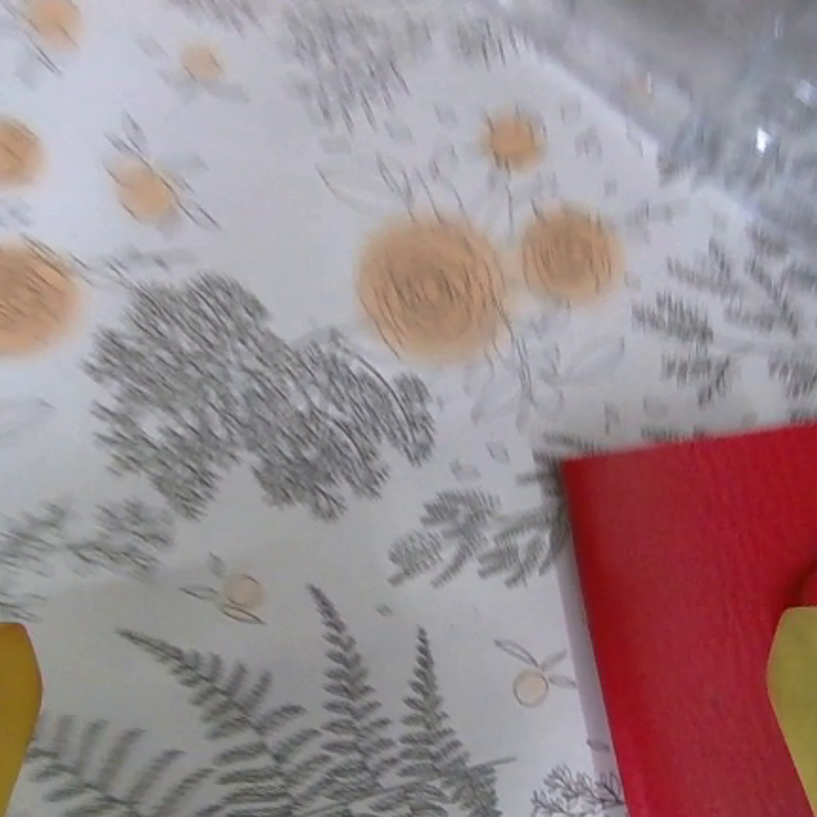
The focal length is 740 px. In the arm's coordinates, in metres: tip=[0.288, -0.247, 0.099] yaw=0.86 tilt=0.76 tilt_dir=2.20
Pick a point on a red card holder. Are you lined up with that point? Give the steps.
Red card holder: at (712, 534)
Spot straight below the gripper: (323, 627)
Offset right in the image ~ 0.094 m
Offset up in the image ~ 0.021 m
Image right, in the arm's axes = (cos(yaw), sin(yaw)) = (cos(0.86), sin(0.86)) = (0.652, 0.758)
Image up, in the arm's axes = (-sin(yaw), cos(yaw)) = (-0.758, 0.652)
Move = offset right * image right + offset up * image up = 0.094 * (0.652, 0.758) + 0.021 * (-0.758, 0.652) = (0.045, 0.085) m
New position = tip + move = (0.288, -0.247) + (0.045, 0.085) = (0.333, -0.162) m
Length of the move = sqrt(0.045**2 + 0.085**2) = 0.096 m
Lined up (within 0.02 m)? 0.096 >= 0.02, so no
